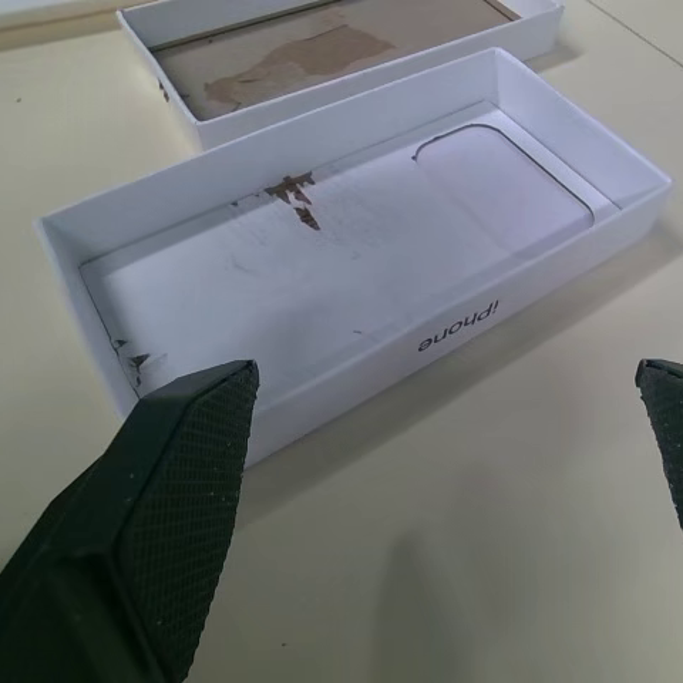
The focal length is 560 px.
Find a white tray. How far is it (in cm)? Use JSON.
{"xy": [446, 195], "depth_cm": 23.5}
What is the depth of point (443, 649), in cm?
13.8
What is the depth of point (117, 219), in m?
0.200
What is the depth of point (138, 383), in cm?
17.9
